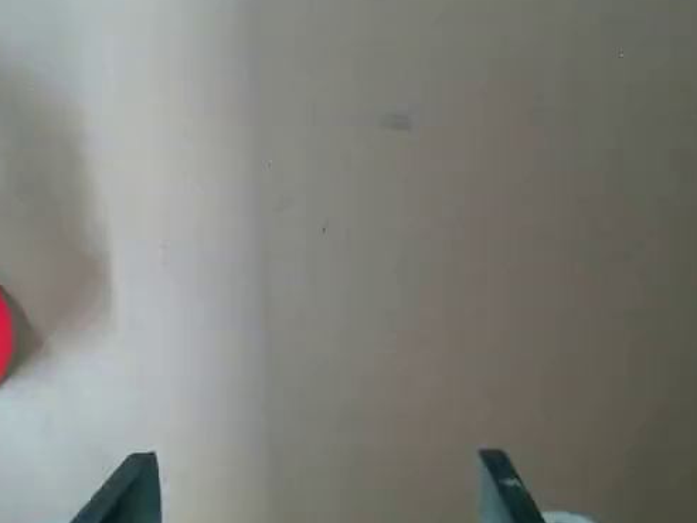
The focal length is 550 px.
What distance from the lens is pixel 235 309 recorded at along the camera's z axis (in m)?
0.668

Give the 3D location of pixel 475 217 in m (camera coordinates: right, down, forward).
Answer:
(0.152, -0.053, 0.657)

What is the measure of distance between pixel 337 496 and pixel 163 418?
23.7 cm

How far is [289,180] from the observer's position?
65.8 cm

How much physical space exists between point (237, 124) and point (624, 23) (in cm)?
47.3

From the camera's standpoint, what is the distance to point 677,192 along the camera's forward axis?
2.138 feet

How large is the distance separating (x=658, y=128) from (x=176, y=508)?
75.0 cm

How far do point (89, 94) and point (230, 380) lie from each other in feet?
1.259

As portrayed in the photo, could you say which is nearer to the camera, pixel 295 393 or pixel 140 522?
pixel 140 522

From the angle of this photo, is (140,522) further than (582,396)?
No

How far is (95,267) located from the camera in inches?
26.29

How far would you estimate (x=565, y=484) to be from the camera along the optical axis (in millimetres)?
674

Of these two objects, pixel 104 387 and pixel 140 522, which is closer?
pixel 140 522

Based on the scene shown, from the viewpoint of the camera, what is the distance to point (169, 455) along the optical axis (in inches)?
26.75

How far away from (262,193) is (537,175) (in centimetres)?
32.9

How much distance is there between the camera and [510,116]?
0.649 metres

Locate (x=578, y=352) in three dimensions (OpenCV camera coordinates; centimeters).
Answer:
(28.1, 11.1, 66.4)

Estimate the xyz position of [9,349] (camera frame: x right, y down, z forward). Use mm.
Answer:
(-414, 107, 668)

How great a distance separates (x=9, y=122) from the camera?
0.660m

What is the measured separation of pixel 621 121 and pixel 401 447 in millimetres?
474

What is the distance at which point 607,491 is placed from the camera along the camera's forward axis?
0.674 m
